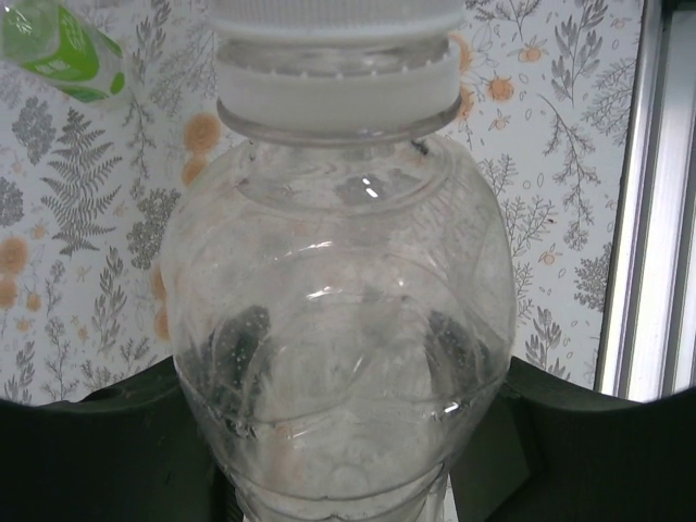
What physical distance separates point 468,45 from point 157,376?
37.8cm

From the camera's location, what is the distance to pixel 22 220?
455 mm

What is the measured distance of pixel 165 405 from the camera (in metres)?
0.07

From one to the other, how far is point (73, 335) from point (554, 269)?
0.46 meters

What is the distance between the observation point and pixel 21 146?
1.518 ft

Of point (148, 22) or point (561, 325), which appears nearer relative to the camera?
point (561, 325)

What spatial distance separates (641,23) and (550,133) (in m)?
0.11

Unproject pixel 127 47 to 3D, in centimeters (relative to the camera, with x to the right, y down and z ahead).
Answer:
(-22.6, -22.5, 44.1)

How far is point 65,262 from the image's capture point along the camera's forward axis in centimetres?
43.9

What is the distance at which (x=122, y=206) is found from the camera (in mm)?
429

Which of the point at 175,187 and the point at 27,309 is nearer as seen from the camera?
the point at 175,187

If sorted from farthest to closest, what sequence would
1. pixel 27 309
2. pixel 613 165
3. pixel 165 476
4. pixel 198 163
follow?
pixel 27 309 > pixel 198 163 > pixel 613 165 > pixel 165 476

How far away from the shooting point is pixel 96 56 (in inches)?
14.77

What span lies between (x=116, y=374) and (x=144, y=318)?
6.3cm

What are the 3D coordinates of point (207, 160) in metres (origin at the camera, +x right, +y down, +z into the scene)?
(-0.132, -0.098, 0.411)

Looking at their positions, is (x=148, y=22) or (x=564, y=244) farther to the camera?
(x=148, y=22)

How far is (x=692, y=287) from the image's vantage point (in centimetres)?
31.7

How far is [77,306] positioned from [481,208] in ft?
1.33

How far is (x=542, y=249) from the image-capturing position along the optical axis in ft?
1.12

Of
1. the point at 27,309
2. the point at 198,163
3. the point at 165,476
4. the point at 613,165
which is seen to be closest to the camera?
the point at 165,476

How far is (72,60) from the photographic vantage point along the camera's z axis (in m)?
0.36

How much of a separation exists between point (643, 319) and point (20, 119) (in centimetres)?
63.6

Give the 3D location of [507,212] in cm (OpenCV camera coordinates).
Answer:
(13.4, -4.0, 34.8)
